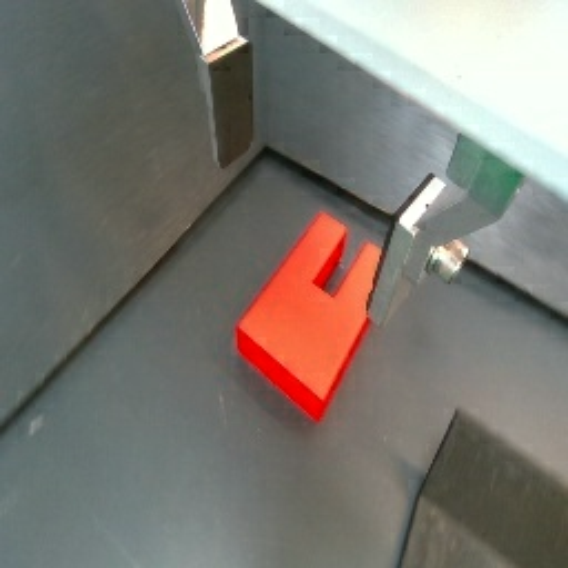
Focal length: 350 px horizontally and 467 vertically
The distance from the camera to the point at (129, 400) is 0.211 metres.
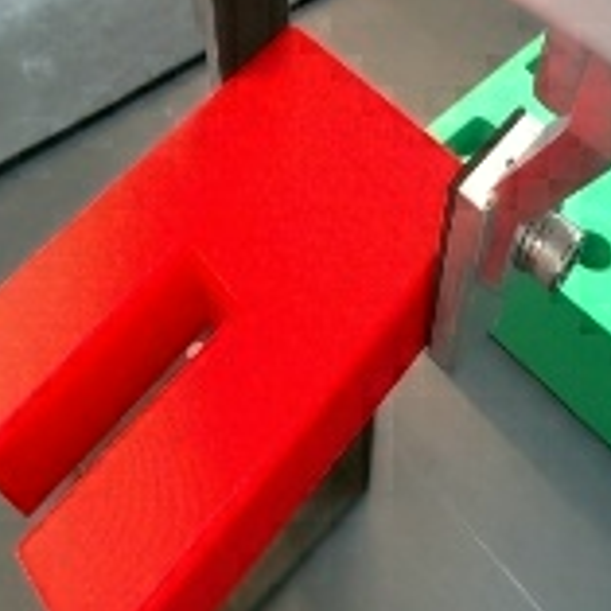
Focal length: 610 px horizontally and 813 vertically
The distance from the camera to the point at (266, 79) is 0.157 metres.
